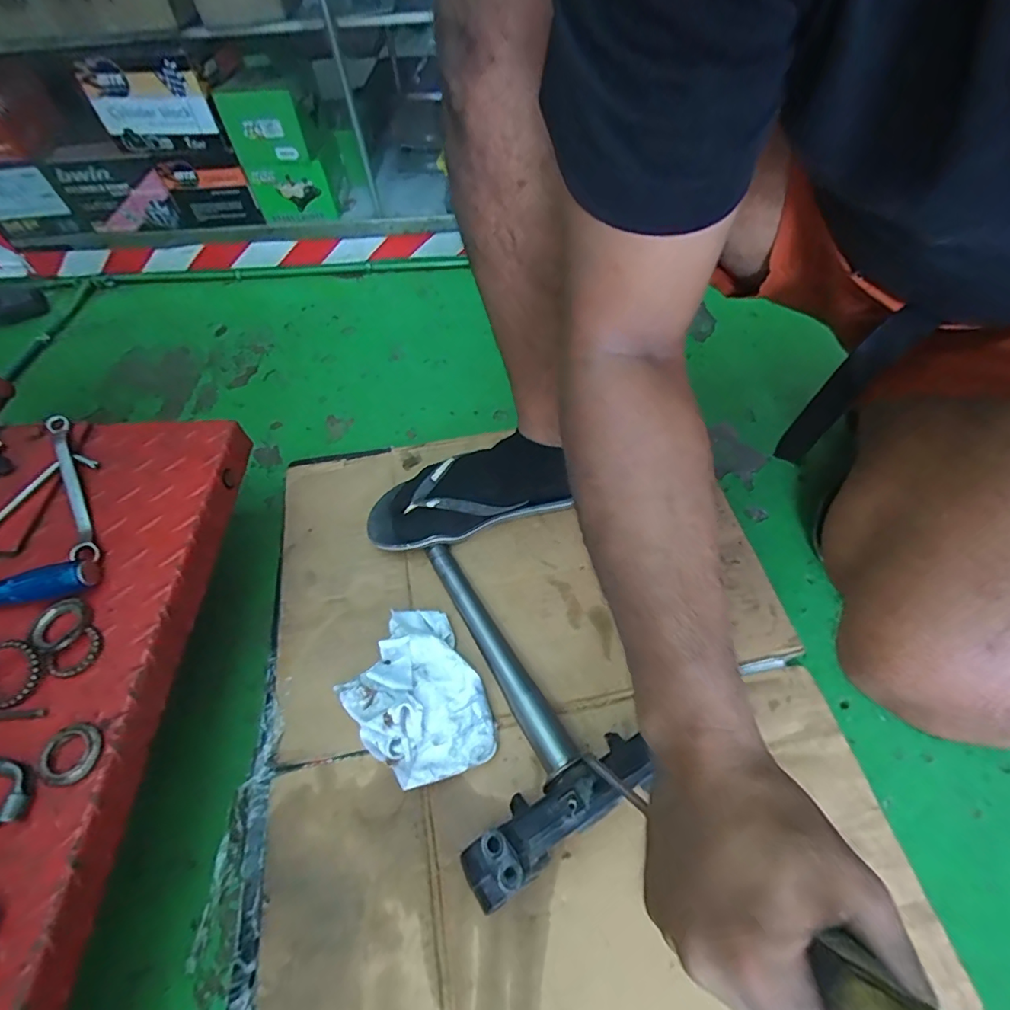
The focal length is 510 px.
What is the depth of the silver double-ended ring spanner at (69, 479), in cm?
48.1
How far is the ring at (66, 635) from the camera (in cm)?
40.9
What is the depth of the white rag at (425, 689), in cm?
48.1
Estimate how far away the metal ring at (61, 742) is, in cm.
35.9
